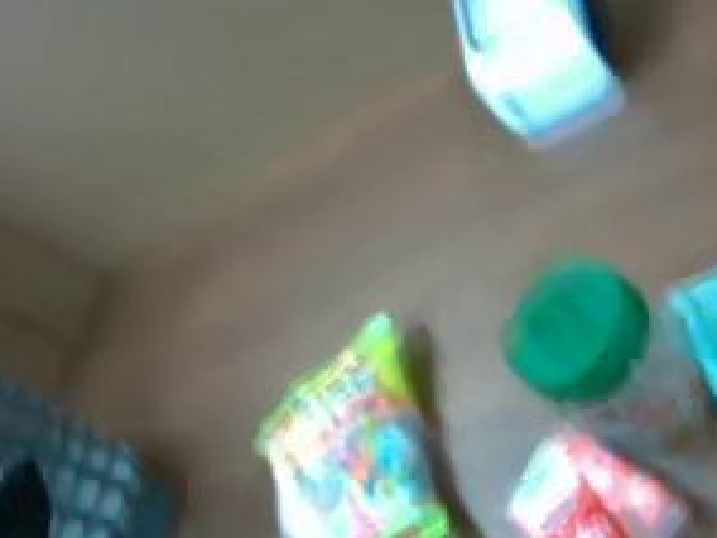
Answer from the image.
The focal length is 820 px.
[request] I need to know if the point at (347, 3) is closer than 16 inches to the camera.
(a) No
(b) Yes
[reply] a
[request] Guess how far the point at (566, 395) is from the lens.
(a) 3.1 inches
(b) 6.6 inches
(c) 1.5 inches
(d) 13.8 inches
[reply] d
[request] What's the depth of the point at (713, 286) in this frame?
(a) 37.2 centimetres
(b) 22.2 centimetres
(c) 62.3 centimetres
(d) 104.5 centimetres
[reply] a
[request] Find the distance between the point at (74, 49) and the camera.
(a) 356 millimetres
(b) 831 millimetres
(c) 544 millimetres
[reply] b
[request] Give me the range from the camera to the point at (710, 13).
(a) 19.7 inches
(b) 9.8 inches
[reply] a
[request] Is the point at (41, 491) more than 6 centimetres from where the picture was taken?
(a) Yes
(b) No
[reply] a
